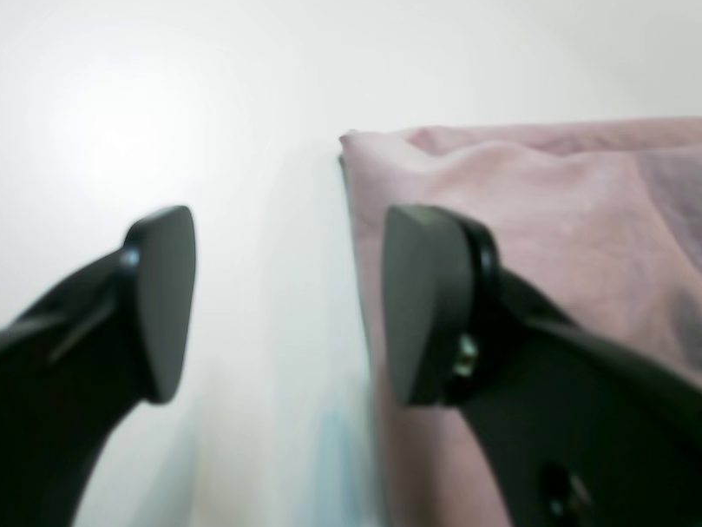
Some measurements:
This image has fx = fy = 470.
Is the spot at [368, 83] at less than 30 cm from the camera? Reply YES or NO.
YES
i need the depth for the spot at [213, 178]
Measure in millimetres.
~189 mm
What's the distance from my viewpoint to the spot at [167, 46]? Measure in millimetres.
~195 mm
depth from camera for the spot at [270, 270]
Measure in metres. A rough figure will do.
~0.19 m
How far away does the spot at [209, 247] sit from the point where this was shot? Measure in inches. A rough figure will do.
~7 in
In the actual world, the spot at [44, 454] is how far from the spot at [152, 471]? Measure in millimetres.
~110 mm
